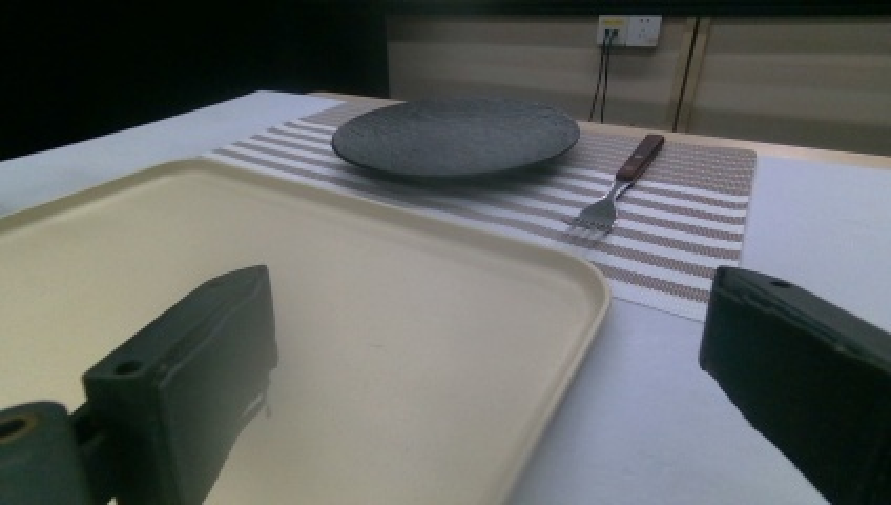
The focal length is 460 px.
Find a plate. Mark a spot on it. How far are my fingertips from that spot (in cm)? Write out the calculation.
Where the fingertips would meet: pixel (480, 278), depth: about 11.2 cm
Plate: pixel (438, 137), depth: about 42.1 cm
Ahead = object depth - fingertip depth = 42.1 - 11.2 = 30.9 cm
Right of the fingertips: about -1.5 cm
Down from the fingertips: about -11.1 cm
Distance = sqrt(ahead^2 + right^2 + down^2) = sqrt(30.9^2 + (-1.5)^2 + (-11.1)^2) = 32.9 cm
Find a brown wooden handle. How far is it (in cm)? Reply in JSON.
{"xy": [644, 152], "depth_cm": 35.9}
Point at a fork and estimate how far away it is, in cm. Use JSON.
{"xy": [597, 215], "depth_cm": 29.2}
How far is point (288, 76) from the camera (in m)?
1.059
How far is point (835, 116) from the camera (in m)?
1.201
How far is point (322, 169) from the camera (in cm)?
38.8
